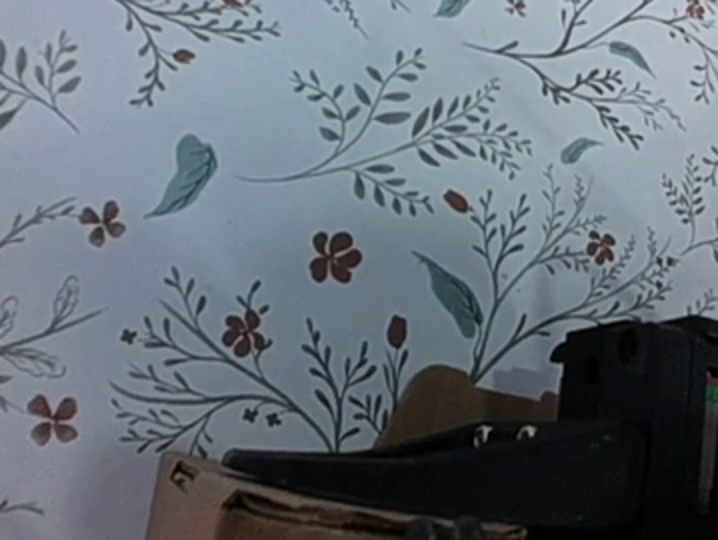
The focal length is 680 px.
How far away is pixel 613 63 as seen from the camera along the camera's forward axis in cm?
26.9

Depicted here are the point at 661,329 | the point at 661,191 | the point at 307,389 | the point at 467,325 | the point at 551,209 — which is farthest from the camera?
the point at 661,191

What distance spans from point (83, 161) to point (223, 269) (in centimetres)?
5.1

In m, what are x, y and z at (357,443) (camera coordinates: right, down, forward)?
(-0.001, 0.050, 0.194)

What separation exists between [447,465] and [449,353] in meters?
0.093

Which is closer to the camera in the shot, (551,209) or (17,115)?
(17,115)

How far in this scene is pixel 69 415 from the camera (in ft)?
0.548

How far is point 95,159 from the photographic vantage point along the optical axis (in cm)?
18.3

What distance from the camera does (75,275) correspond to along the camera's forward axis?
175 mm

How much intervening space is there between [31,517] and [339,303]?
4.21 inches

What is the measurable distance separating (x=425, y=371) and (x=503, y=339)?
3.1 cm

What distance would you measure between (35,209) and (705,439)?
17.5 centimetres

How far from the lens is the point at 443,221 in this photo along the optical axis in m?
0.220

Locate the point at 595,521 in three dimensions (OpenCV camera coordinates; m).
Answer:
(0.043, 0.049, 0.119)

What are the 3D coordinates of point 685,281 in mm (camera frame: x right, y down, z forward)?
(133, 7, 257)

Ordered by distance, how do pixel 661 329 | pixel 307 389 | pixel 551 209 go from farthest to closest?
pixel 551 209 > pixel 307 389 > pixel 661 329

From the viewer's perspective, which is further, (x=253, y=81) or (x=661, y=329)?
(x=253, y=81)

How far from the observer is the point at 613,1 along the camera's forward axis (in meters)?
0.279

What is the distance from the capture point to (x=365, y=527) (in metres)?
0.118

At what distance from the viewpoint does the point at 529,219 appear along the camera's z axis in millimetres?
233

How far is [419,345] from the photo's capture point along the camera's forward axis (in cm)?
20.8

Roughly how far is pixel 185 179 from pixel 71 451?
0.270 ft

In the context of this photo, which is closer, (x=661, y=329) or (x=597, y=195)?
(x=661, y=329)
